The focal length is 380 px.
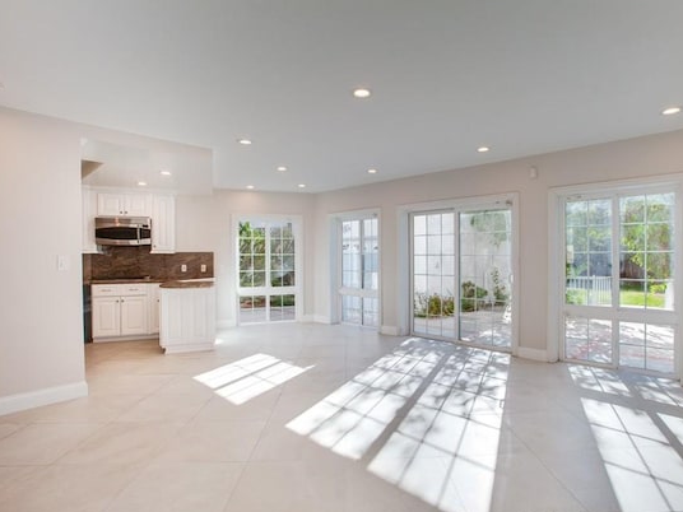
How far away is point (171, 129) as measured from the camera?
3808 mm

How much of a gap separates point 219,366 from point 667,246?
17.0ft

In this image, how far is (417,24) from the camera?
2063 millimetres

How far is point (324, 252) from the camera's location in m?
7.55

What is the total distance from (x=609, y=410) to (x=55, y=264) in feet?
16.5

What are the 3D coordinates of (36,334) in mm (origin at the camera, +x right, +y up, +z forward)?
(-2649, -686, 3454)

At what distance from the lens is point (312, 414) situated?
10.4ft

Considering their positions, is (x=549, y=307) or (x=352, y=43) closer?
(x=352, y=43)

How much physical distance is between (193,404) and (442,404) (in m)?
2.23

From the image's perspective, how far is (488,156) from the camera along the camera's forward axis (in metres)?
4.68

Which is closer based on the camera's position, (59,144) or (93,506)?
(93,506)

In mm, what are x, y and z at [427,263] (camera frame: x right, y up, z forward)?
(1380, -114, 5955)

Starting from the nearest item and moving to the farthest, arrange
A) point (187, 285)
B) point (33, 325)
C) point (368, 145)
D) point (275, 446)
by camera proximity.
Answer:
point (275, 446)
point (33, 325)
point (368, 145)
point (187, 285)

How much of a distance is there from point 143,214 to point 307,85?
15.8 feet

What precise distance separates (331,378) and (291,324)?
3.48 meters

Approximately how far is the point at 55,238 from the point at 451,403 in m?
3.84

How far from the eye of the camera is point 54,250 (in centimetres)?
355

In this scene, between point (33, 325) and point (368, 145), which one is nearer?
point (33, 325)

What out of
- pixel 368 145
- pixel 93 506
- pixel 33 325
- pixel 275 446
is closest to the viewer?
pixel 93 506

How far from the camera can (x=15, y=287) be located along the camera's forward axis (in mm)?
3356

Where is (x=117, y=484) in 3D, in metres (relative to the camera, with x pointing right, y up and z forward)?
(-1.29, -1.33, 2.26)

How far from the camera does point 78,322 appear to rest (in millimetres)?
3685

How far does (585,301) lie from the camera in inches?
171
